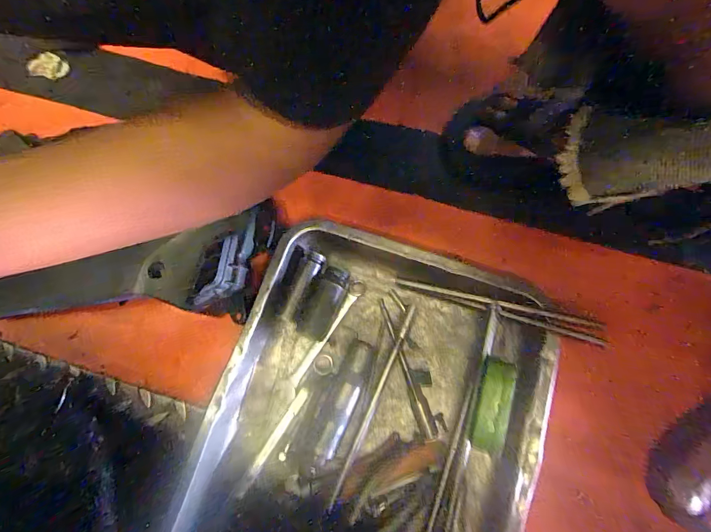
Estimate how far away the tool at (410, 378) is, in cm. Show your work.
Opposite edges: (383, 299), (430, 438)
Real span across the line of sight ≈ 15.5 cm
Apparent span = √((430 − 383)² + (438 − 299)²) = 147 px
Focal length ≈ 360 px
Depth = focal length × real span ÷ apparent span = 360 × 15.5 ÷ 147 = 38.0 cm
